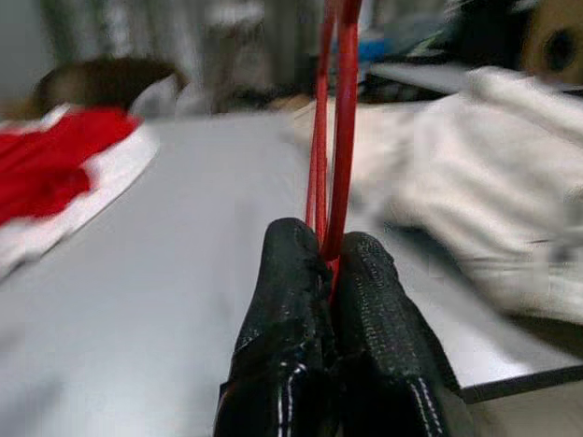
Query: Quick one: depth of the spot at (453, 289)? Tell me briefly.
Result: It's 0.28 m away.
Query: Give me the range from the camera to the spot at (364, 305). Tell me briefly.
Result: Roughly 0.07 m.
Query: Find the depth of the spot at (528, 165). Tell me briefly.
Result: It's 0.29 m away.
